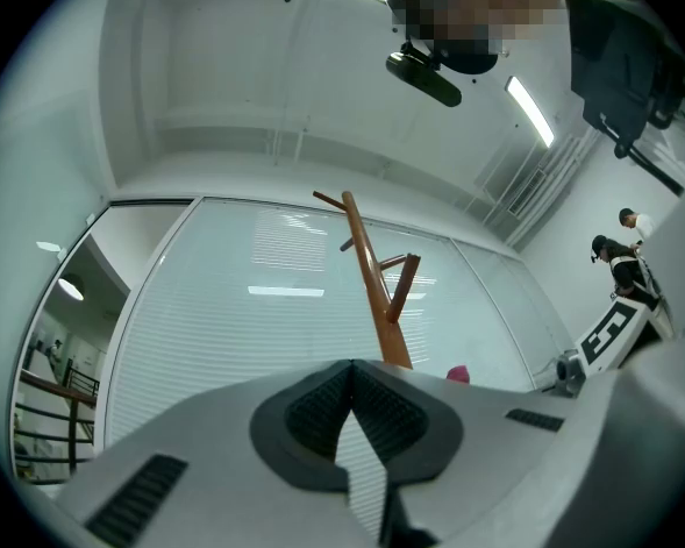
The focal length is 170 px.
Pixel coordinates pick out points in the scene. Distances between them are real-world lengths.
Prompt: Measure the straight-line distance from the spot at <226, 192> to the spot at <234, 339>. A rough figure will do. Reply in plain English.
Response: The distance from the spot at <226, 192> to the spot at <234, 339> is 92 cm.

Prompt: depth check: the spot at <363, 207> beyond the spot at <465, 194>?
Response: No

Prompt: Could you estimate how far the spot at <397, 300> is from the camera? A rough figure will do. Reply in plain English.
Response: The estimated depth of the spot at <397, 300> from the camera is 22 cm.

Prompt: How much farther than the spot at <383, 379> is the spot at <234, 339> from the camera? A rough figure will do. Reply in plain English.
Response: Relative to the spot at <383, 379>, the spot at <234, 339> is further back by 44 cm.

